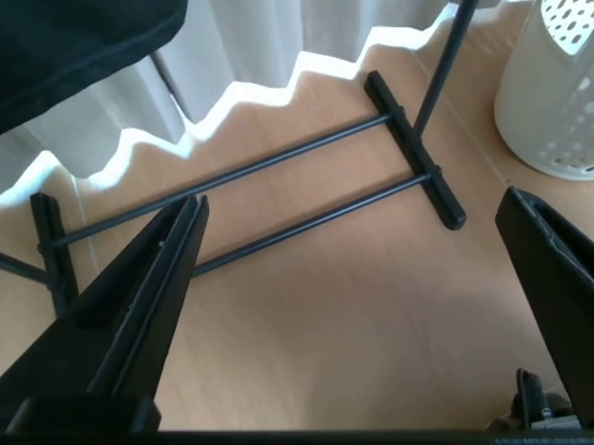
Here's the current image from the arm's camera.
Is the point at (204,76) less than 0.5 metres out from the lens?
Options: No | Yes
No
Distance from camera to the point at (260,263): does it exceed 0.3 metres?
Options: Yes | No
Yes
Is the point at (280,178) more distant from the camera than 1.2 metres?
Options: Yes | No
No
